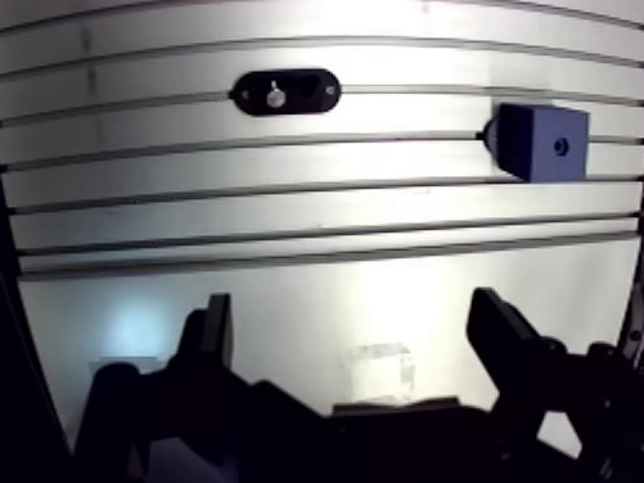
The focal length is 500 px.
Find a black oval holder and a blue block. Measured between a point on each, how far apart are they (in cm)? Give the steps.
Black oval holder: at (284, 91), depth ≈ 45.9 cm
Blue block: at (541, 140), depth ≈ 42.2 cm
Offset across the image ≈ 25.7 cm
Depth offset = 45.9 − 42.2 = 3.7 cm
Total distance = √(offset across the image² + depth offset²) = √(25.7² + 3.7²) = 26.0 cm
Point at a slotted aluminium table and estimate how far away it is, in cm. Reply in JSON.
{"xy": [237, 206], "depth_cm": 50.9}
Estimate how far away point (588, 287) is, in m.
0.546
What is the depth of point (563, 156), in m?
0.429
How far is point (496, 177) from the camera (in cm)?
51.2
